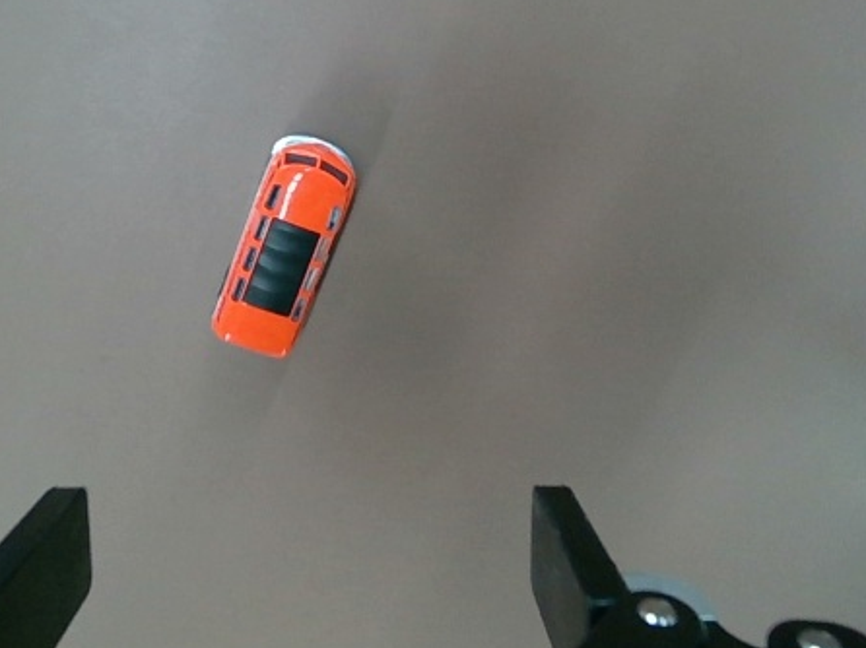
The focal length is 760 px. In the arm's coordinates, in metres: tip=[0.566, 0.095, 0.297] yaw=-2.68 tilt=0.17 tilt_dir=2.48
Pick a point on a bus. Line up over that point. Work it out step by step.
Bus: at (288, 245)
Going straight down, the gripper lands at: (305, 225)
Gap right in the picture ≈ -0.010 m
Gap up in the picture ≈ -0.011 m
Picture right, in the arm's axes = (cos(yaw), sin(yaw)) = (cos(-2.68), sin(-2.68)) = (-0.895, -0.445)
Picture up, in the arm's axes = (-sin(yaw), cos(yaw)) = (0.445, -0.895)
Move = gap right · picture right + gap up · picture up = -0.010 · (-0.895, -0.445) + (-0.011) · (0.445, -0.895) = (0.004, 0.014) m
Target = tip + move = (0.566, 0.095) + (0.004, 0.014) = (0.570, 0.109) m
Length of the move = √(0.004² + 0.014²) = 0.015 m
Lined up to begin with (within 0.02 m)? 0.015 < 0.02, so yes
